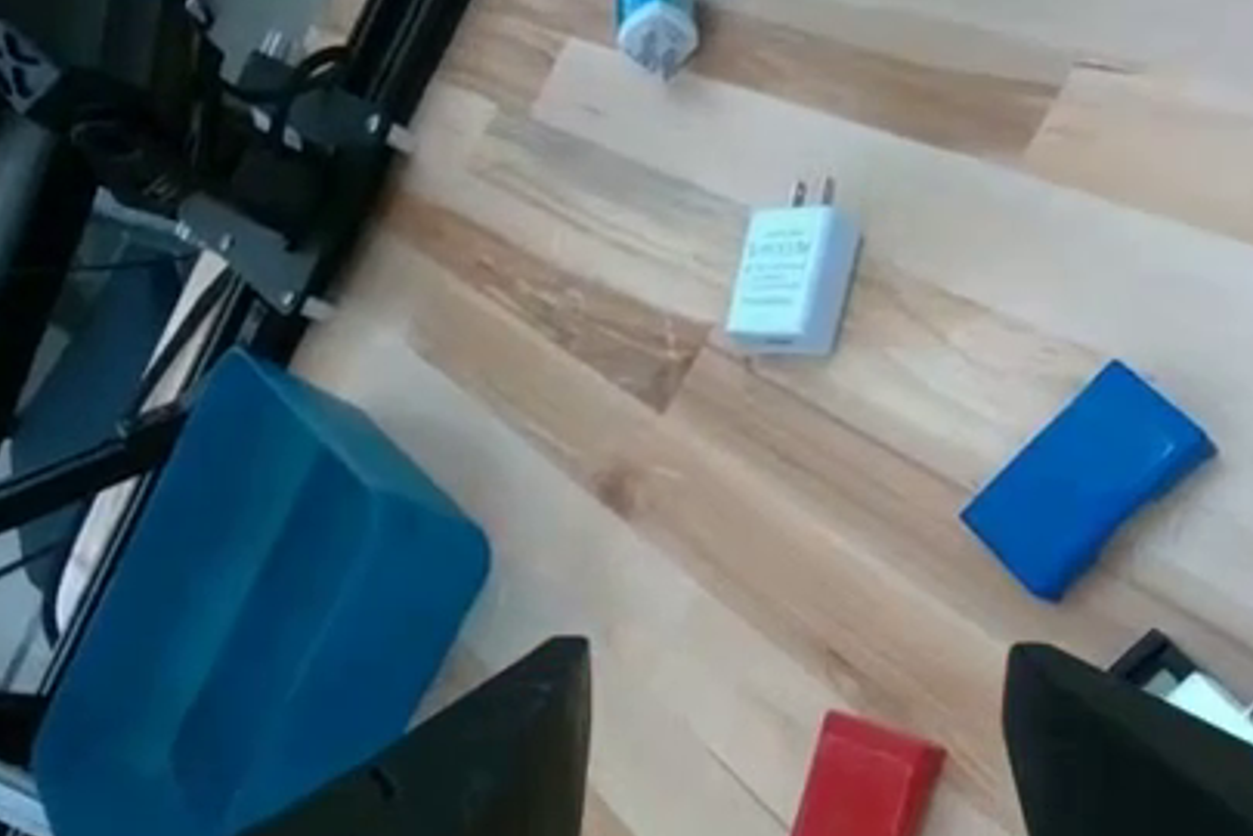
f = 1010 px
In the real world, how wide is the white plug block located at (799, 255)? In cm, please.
3.9 centimetres

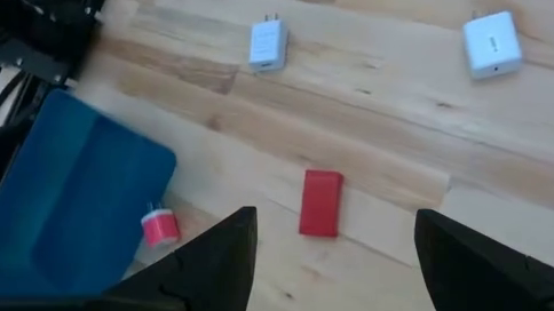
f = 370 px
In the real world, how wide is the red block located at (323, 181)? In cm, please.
3.5 centimetres

